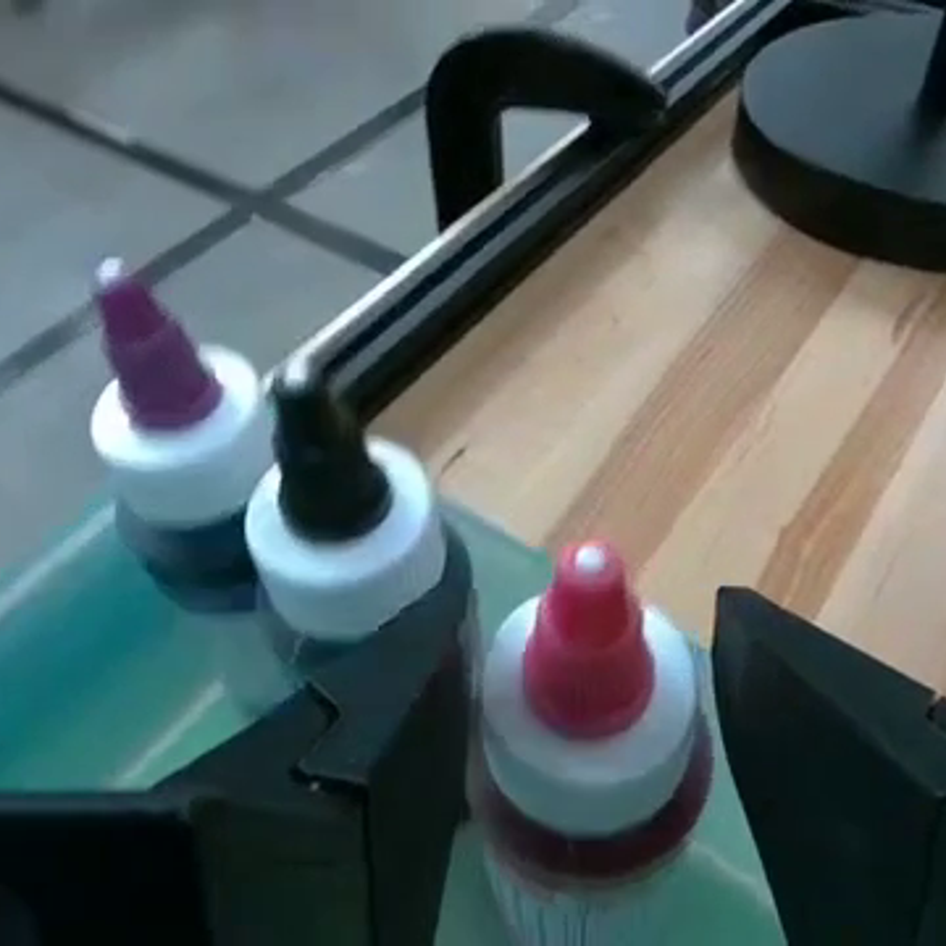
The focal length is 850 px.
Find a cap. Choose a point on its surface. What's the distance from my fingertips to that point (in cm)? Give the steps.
Where the fingertips would meet: at (611, 629), depth ≈ 11.0 cm
Cap: at (587, 674), depth ≈ 9.0 cm
Forward = object depth − fingertip depth = 9.0 − 11.0 = -2.0 cm
Right of the fingertips ≈ -0.4 cm
Down from the fingertips ≈ 0.1 cm
Distance = √(forward² + right² + down²) = √((-2.0)² + (-0.4)² + 0.1²) = 2.0 cm
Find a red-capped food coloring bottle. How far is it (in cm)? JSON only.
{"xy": [592, 784], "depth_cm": 9.5}
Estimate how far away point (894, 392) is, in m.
0.265
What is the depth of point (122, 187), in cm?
191.2
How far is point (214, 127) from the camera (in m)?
2.073
